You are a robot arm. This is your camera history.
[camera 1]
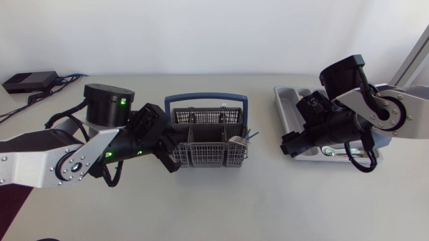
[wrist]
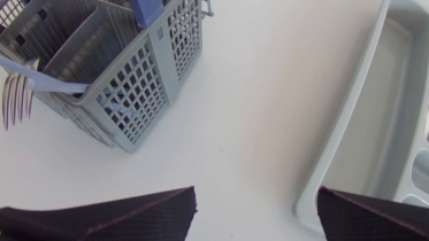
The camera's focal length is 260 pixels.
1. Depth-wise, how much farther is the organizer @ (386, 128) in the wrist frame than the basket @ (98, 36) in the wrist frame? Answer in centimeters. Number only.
6.2
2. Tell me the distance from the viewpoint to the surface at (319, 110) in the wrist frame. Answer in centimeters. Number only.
26.6
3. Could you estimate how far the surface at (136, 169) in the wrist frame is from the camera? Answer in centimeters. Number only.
24.4
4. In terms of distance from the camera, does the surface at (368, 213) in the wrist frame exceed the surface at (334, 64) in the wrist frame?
no
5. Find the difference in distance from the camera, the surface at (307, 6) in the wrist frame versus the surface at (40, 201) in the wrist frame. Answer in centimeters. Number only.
10.4
